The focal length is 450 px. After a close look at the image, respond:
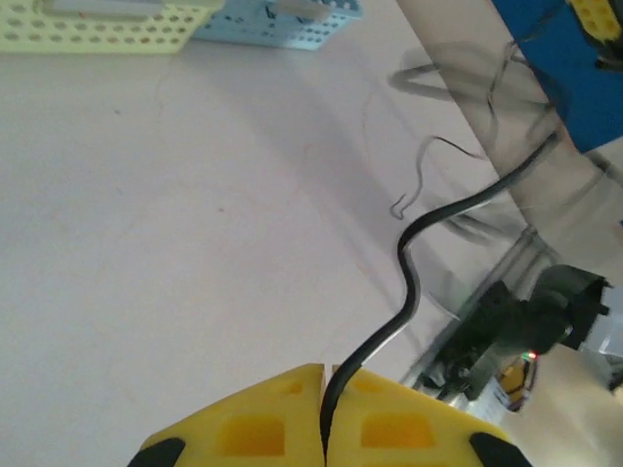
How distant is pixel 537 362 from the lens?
60.9 centimetres

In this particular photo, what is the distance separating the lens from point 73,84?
1.175ft

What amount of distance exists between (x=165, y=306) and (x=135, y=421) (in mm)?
81

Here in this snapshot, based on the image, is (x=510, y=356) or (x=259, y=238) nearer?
(x=259, y=238)

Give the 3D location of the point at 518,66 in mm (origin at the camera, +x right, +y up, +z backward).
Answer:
(343, 278, -723)

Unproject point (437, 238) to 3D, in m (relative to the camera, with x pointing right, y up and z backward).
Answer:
(0.168, -0.007, -0.592)

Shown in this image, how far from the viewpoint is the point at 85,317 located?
1.002 ft

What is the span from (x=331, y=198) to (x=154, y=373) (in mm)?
261

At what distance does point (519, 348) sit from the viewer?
520 mm

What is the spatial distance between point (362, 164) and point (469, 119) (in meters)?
0.36

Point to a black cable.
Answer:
[409,263]

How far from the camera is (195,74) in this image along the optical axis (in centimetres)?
44.0

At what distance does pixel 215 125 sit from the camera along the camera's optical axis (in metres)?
0.43

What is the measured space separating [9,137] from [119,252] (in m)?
0.11

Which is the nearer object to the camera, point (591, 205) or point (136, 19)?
point (136, 19)

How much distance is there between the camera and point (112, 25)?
13.74 inches

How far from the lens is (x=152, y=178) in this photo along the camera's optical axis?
1.221ft
